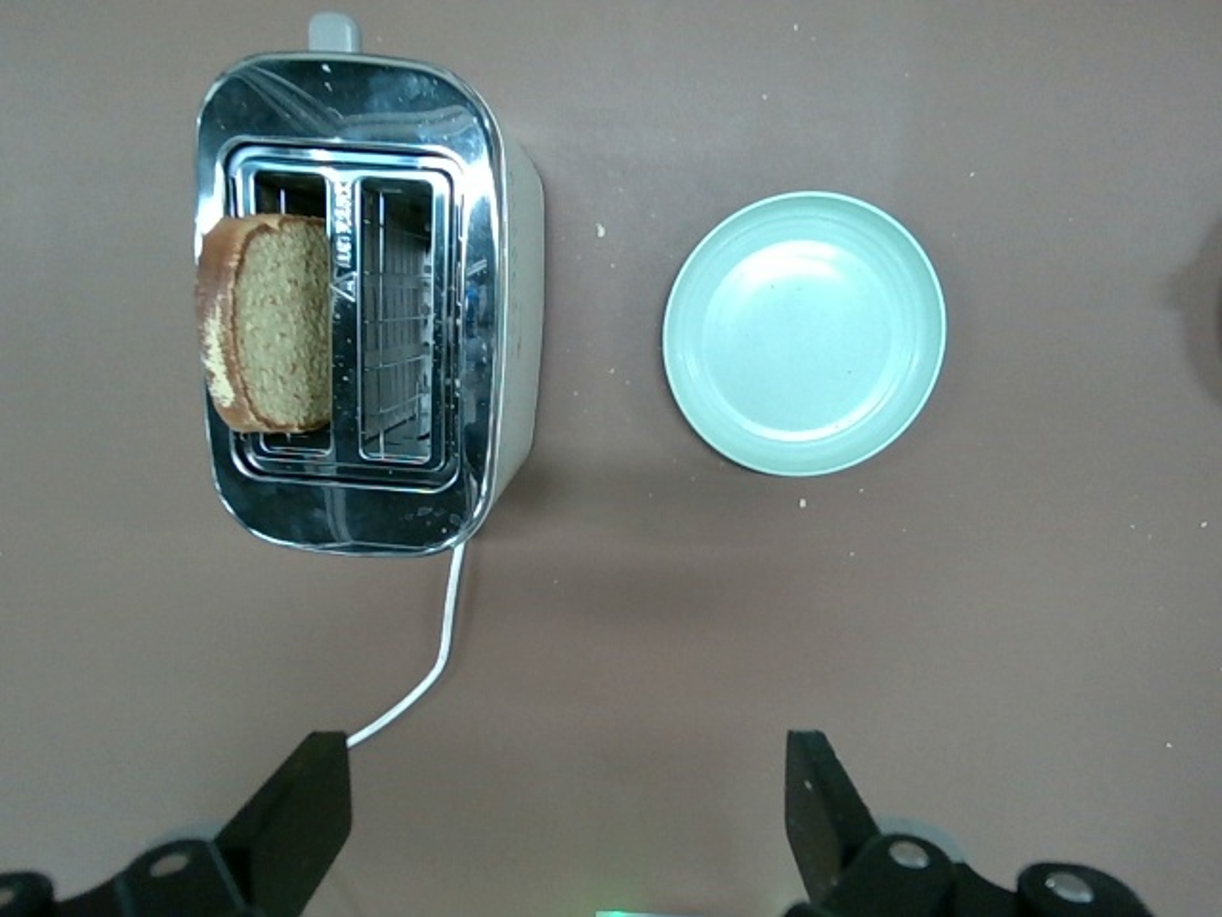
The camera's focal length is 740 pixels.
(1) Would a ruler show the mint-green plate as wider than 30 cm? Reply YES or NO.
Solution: NO
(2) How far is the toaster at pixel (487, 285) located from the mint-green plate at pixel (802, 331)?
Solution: 26.3 cm
